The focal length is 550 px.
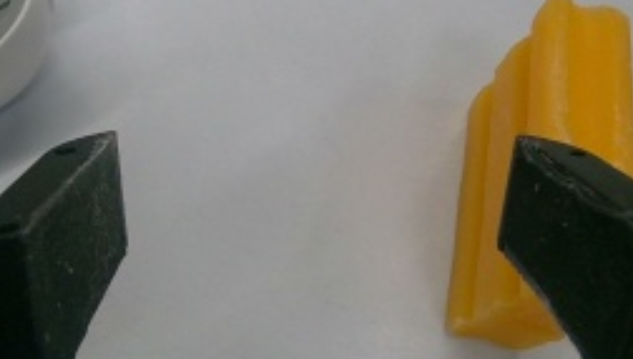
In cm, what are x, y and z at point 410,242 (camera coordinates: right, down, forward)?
(3.7, 2.5, 21.8)

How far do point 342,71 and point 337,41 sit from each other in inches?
0.71

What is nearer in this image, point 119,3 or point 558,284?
point 558,284

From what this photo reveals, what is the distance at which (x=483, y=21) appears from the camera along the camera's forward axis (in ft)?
0.92

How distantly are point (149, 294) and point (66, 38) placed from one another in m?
0.12

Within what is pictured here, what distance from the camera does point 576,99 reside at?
0.17m

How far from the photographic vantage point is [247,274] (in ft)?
0.66

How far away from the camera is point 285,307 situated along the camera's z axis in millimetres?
198

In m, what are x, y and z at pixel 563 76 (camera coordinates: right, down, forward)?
(0.078, -0.033, 0.178)

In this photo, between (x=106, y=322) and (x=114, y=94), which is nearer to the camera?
(x=106, y=322)

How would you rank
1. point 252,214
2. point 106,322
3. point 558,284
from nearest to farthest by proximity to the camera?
point 558,284
point 106,322
point 252,214

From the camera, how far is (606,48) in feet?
0.61

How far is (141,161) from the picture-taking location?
216mm

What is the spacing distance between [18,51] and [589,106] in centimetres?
19.0

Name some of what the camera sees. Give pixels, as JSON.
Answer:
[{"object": "block", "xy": [551, 131]}]

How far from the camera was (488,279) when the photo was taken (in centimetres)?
18.3

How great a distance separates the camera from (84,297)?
0.09 metres

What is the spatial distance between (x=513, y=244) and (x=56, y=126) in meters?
0.18
